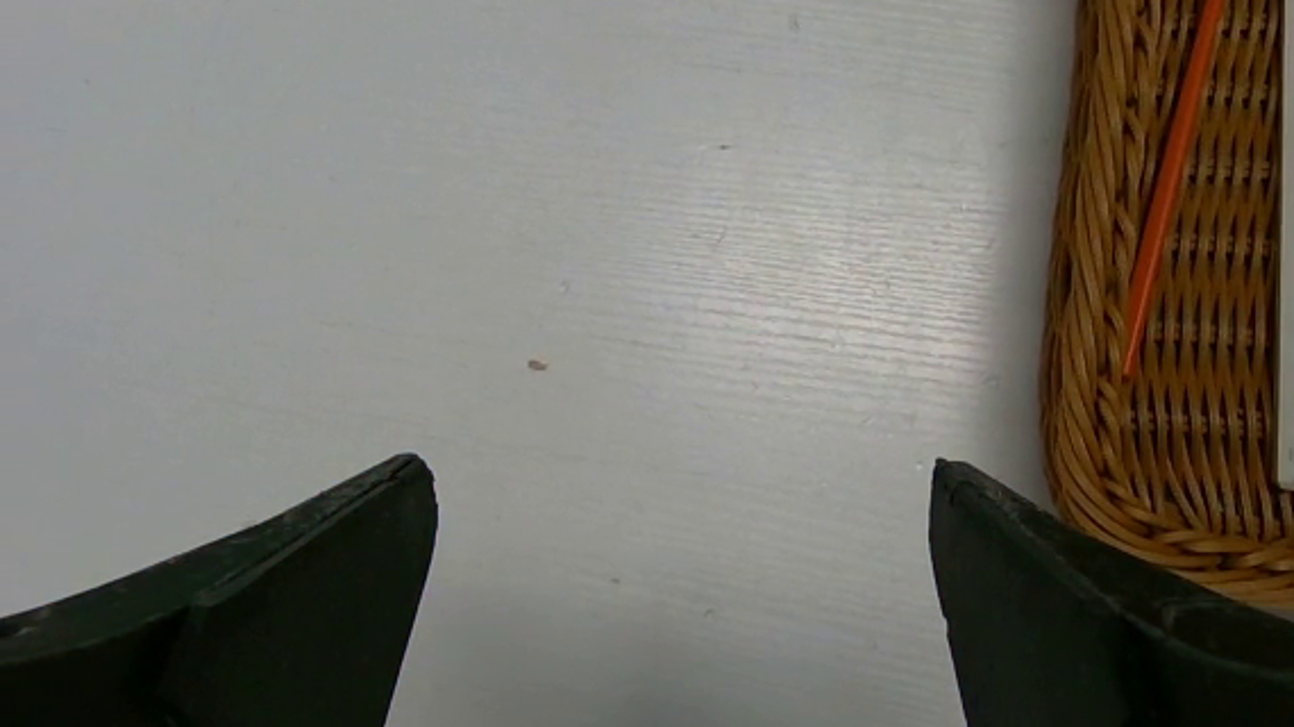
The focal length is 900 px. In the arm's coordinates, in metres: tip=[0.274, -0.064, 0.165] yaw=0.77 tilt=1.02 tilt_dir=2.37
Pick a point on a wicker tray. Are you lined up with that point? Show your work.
Wicker tray: at (1158, 460)
Spot straight below the gripper: (723, 489)
Gap right in the picture ≈ 0.139 m
Gap up in the picture ≈ 0.009 m
Picture right, in the arm's axes = (cos(yaw), sin(yaw)) = (cos(0.77), sin(0.77)) = (0.718, 0.696)
Picture up, in the arm's axes = (-sin(yaw), cos(yaw)) = (-0.696, 0.718)
Move = gap right × picture right + gap up × picture up = 0.139 × (0.718, 0.696) + 0.009 × (-0.696, 0.718) = (0.094, 0.103) m
New position = tip + move = (0.274, -0.064) + (0.094, 0.103) = (0.368, 0.039) m
Distance to move = √(0.094² + 0.103²) = 0.139 m
Lined up (within 0.02 m)? 0.139 ≥ 0.02, so no
